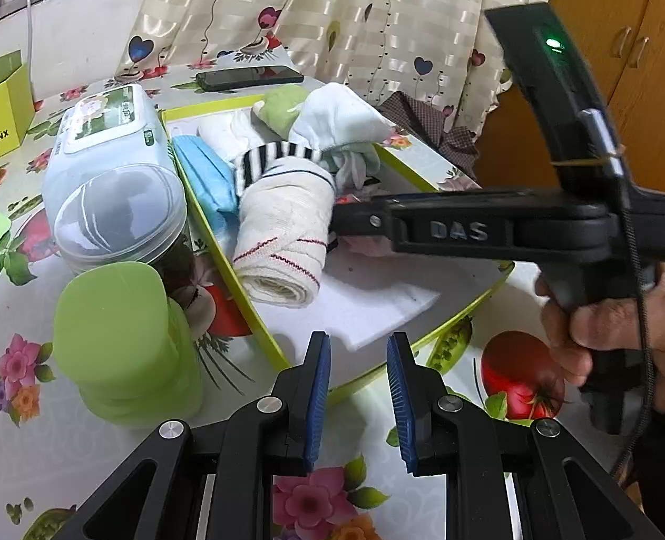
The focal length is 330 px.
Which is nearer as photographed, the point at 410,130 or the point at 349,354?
the point at 349,354

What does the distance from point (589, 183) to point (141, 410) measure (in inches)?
7.07

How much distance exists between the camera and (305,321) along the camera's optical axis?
0.171 meters

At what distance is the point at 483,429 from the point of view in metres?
0.066

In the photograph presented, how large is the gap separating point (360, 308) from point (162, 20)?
0.552 meters

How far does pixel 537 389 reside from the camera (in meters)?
0.161

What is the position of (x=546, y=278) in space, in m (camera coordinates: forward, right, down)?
(0.110, 0.085, 0.004)

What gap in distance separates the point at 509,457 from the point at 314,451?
0.164 feet

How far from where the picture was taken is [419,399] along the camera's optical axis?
0.082 m

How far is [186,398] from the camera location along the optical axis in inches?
4.41

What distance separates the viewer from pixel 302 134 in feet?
0.640

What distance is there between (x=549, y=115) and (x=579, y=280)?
6.2 centimetres

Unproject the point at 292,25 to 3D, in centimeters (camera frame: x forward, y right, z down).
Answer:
(48.9, -8.7, -46.6)

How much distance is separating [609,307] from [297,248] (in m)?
0.136

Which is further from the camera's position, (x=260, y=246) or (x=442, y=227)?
(x=260, y=246)

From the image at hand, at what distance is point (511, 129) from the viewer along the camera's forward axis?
0.785 m

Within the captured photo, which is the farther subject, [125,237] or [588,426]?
[588,426]

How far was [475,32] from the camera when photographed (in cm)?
58.8

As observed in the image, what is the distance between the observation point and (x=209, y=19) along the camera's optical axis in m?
0.396

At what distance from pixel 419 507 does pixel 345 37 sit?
685 millimetres

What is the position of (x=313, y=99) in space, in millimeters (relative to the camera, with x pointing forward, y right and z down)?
(195, -14, -114)

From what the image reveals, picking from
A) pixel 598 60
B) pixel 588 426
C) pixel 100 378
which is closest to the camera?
pixel 100 378

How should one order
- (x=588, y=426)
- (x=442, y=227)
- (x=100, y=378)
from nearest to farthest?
(x=100, y=378) < (x=442, y=227) < (x=588, y=426)
